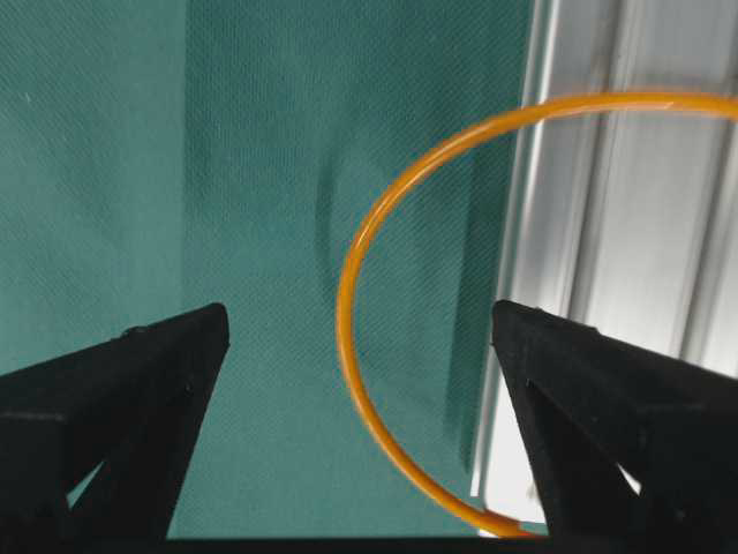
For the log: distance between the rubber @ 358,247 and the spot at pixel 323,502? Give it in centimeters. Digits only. 10.5
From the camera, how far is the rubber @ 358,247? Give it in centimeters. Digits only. 21.1
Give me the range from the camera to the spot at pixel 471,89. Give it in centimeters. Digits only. 20.1
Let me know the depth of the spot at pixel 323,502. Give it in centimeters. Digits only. 26.7
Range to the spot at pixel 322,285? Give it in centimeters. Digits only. 23.2
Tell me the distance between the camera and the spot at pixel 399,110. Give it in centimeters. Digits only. 20.4
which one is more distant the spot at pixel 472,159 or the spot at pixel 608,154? spot at pixel 472,159
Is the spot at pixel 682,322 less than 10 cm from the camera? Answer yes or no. no
